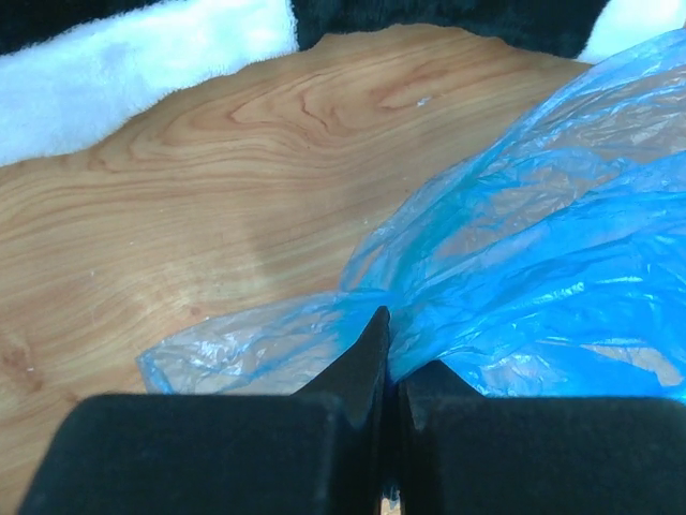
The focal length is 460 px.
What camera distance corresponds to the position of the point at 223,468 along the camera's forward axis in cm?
3.2

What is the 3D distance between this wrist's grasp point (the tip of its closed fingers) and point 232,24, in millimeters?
122

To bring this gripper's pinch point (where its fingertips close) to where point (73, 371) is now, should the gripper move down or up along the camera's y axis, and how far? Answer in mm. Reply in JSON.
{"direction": "down", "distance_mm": 42}

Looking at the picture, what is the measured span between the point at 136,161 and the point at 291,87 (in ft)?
0.30

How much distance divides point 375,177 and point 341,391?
204mm

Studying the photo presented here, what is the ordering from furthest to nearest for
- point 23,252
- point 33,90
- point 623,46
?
point 23,252 → point 623,46 → point 33,90

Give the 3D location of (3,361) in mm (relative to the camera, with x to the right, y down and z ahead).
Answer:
(-177, 54, 261)

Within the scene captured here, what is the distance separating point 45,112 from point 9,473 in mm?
206

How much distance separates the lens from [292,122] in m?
0.27

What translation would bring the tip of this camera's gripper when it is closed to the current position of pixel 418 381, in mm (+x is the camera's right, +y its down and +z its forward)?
(-1, 4, -60)

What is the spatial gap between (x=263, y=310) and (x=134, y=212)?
8.7 centimetres

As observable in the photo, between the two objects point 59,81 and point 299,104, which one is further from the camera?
point 299,104

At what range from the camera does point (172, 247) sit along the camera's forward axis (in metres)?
0.27

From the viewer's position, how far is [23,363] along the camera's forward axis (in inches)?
10.31

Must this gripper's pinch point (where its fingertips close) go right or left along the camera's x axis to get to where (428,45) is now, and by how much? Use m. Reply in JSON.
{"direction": "right", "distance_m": 0.035}

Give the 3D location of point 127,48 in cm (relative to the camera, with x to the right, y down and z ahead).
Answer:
(-7.3, -7.1, 16.6)

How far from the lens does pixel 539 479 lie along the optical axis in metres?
0.03

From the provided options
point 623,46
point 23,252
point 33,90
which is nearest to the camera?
point 33,90

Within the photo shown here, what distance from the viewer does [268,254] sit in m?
0.27

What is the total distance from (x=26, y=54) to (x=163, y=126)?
0.353ft

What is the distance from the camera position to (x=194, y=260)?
26.8cm

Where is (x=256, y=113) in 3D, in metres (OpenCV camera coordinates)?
(-0.047, -0.081, 0.266)

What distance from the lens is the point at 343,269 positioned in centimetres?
27.6

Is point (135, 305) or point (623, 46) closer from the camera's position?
point (623, 46)

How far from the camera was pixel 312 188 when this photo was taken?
0.892 ft

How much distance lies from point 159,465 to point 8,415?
29.1 centimetres
